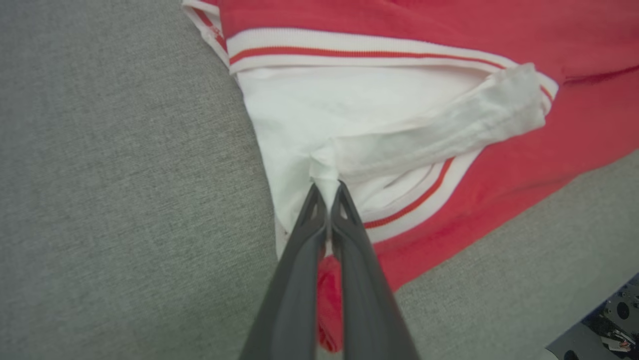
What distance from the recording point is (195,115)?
12.4 cm

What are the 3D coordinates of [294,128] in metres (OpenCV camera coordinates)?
(-0.012, -0.020, 0.113)

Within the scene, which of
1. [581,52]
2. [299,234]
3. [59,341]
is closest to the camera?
[299,234]

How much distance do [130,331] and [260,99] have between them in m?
0.122

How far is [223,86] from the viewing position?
128 millimetres

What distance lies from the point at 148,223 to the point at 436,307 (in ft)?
0.492

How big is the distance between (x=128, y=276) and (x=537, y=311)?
0.219 metres

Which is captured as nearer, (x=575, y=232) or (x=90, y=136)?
(x=90, y=136)

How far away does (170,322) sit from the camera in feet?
0.355

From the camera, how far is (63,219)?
10.9cm

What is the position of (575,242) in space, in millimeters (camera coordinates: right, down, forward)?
(157, 44, 142)

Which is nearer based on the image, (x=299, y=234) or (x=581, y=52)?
(x=299, y=234)

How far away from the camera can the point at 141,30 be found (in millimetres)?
131

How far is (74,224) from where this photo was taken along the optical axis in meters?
0.109

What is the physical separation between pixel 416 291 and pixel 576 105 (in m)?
0.151

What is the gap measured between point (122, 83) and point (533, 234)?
0.242 meters

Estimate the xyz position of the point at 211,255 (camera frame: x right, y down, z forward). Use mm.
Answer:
(-51, 40, 114)

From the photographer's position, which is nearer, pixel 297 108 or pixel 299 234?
pixel 299 234

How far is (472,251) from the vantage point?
13.1 cm

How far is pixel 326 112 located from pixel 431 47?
68 mm

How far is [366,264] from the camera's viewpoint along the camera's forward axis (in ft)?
0.216

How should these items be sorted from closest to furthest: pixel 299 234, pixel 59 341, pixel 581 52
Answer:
pixel 299 234, pixel 59 341, pixel 581 52

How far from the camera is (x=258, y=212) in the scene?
119 millimetres
